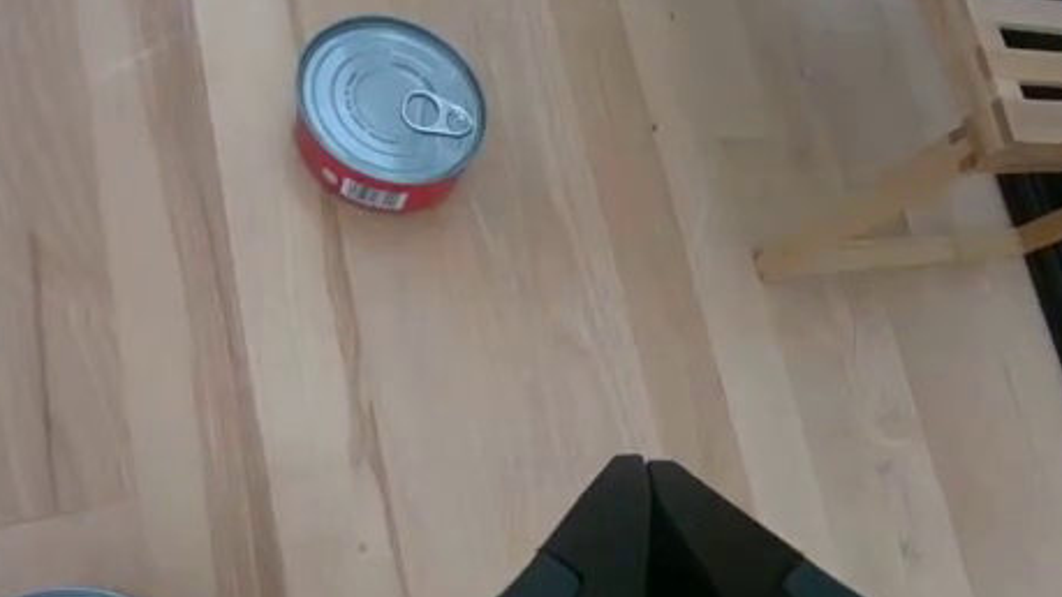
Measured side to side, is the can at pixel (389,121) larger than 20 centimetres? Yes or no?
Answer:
No
